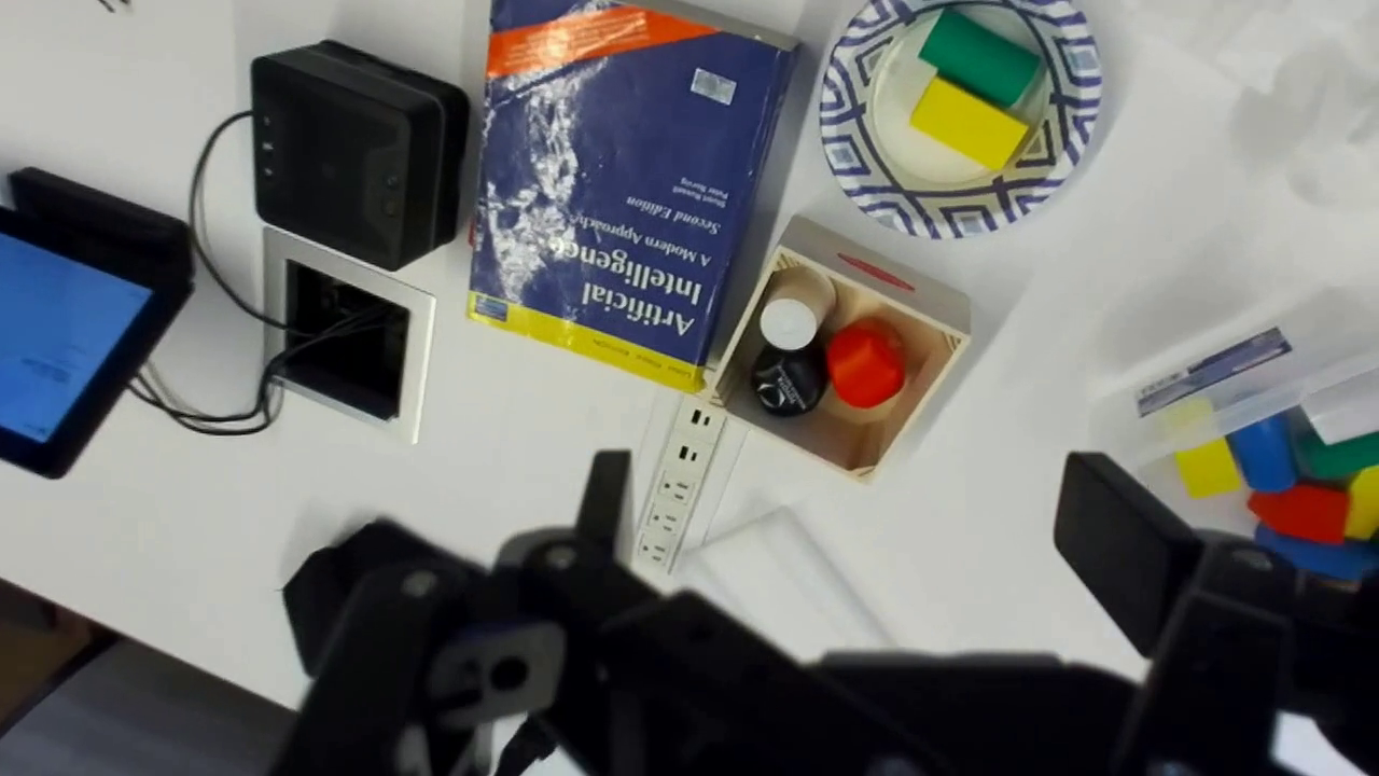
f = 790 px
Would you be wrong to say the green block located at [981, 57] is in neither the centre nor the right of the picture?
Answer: yes
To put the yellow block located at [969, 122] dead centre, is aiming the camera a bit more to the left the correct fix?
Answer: no
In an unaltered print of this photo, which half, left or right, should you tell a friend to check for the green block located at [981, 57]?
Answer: right
